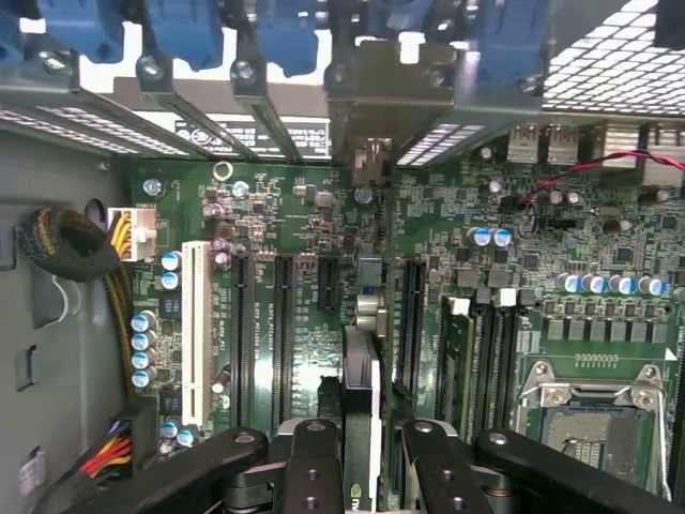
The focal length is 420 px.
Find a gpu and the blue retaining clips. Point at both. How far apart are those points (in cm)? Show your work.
Gpu: at (361, 411), depth: about 13.6 cm
Blue retaining clips: at (287, 32), depth: about 7.8 cm
Gap in the image plane: about 9.3 cm
Depth gap = 13.6 - 7.8 = 5.8 cm
Total distance = sqrt(gap in the image plane^2 + depth gap^2) = sqrt(9.3^2 + 5.8^2) = 11.0 cm
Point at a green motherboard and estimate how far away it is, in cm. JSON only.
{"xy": [311, 343], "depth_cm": 20.7}
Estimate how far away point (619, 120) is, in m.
0.166
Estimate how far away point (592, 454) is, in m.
0.213
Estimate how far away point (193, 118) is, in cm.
11.7
